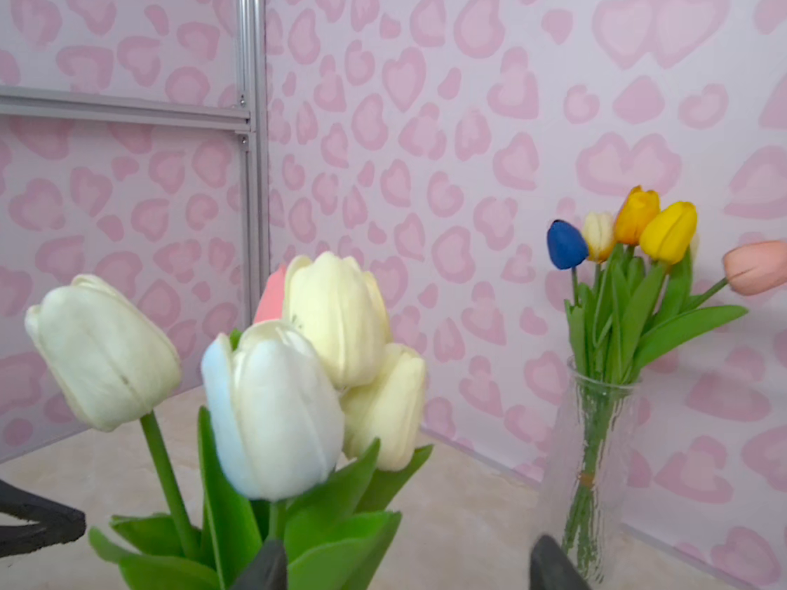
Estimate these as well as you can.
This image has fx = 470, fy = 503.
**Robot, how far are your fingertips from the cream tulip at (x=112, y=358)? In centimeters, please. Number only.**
10.0

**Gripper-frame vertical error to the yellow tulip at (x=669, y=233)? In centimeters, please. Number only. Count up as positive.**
-3.2

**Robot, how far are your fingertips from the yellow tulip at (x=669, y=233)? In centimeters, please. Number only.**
33.7

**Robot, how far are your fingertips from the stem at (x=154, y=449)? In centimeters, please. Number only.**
10.5

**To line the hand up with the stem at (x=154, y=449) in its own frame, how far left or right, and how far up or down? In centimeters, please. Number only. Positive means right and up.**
[-8.3, -2.7]

